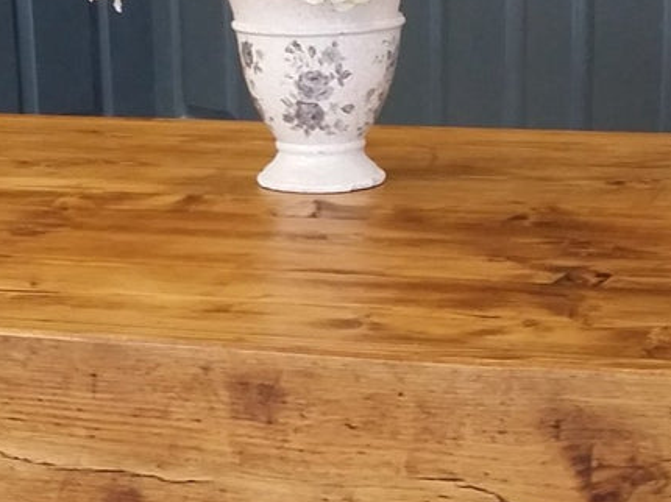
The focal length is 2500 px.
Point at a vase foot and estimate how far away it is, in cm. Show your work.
Pixel: (319, 170)
Opposite edges: (259, 172), (383, 170)
Size in the image = √((383 - 259)² + (172 - 170)²) = 124 px
Actual size ≈ 11.2 cm
Depth = focal length × actual size / size in the image = 2500 × 11.2 / 124 = 225.8 cm
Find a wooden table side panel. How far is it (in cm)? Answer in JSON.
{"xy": [163, 465], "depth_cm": 188.1}
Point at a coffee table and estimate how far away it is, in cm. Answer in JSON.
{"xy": [216, 371], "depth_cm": 184.0}
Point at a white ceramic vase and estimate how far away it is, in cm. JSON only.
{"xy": [315, 81], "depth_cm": 220.8}
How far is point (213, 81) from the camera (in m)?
3.694
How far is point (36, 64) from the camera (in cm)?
368.4
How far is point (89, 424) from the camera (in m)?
1.891
